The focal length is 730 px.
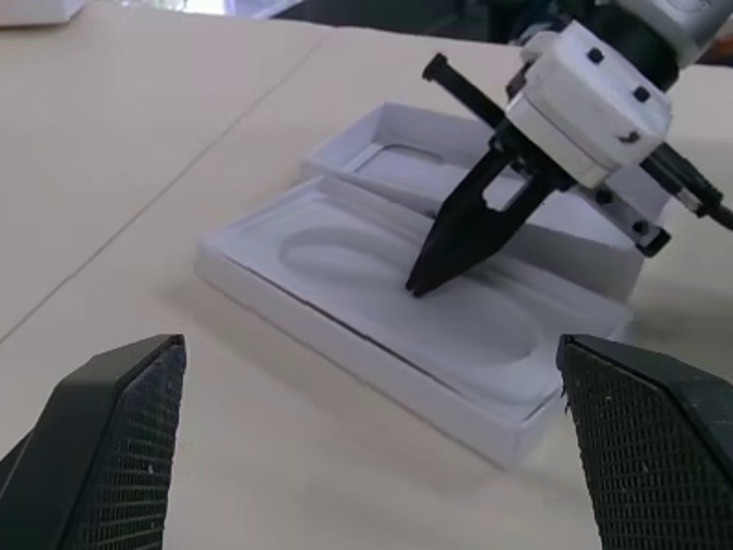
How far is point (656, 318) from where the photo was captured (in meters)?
0.324

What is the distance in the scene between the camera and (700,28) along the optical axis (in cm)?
27.1

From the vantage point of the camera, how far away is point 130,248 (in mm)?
349

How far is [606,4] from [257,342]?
18.7cm

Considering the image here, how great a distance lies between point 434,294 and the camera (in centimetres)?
32.5

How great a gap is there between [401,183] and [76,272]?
0.574 feet

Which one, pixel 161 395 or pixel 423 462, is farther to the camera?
pixel 423 462

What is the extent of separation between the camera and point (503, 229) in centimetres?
30.8

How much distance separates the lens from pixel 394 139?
1.429ft

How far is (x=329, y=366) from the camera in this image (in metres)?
0.290

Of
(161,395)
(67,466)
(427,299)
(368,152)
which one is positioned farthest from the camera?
(368,152)

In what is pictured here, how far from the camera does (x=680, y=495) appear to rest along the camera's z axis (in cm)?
7.4

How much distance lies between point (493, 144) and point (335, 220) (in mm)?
96

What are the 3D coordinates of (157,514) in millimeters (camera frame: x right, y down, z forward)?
(-25, 29, 85)

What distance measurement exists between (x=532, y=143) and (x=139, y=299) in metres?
0.178

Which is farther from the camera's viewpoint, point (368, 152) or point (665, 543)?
point (368, 152)

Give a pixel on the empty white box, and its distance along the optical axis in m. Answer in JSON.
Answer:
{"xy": [362, 294], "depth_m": 0.320}

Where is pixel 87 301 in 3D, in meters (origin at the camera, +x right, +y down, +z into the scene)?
(-0.124, 0.012, 0.315)
